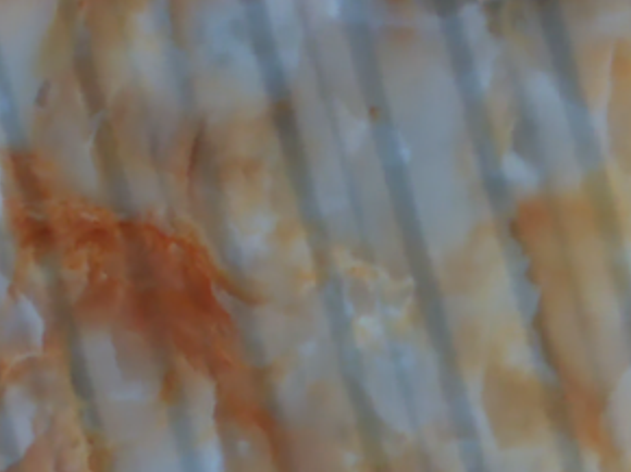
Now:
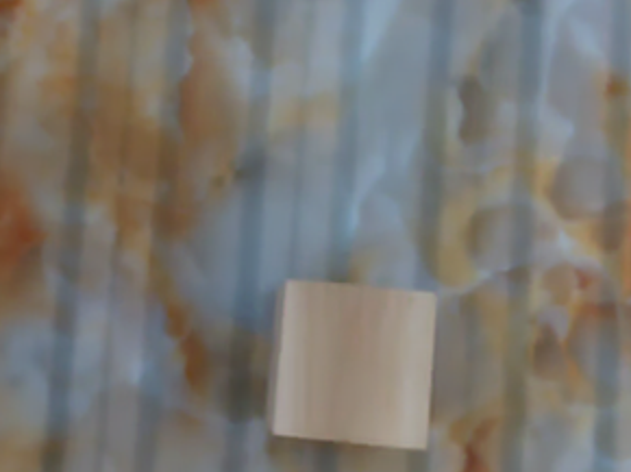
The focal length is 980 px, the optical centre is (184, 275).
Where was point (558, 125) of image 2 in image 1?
out of view
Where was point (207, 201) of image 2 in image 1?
out of view
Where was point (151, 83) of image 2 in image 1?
out of view
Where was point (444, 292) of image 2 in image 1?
out of view
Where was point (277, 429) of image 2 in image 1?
out of view
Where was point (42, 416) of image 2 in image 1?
[260, 80]
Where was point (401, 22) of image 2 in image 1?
out of view
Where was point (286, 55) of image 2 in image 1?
out of view
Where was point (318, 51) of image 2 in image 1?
out of view
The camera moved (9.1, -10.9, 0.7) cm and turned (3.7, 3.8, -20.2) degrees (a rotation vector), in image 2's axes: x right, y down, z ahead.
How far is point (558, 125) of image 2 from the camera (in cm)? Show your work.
In image 1: out of view, so can't triangulate
Depth by eye ≈ 44.3 cm
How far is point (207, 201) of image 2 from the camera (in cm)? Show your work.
In image 1: out of view, so can't triangulate
Depth by eye ≈ 44.4 cm
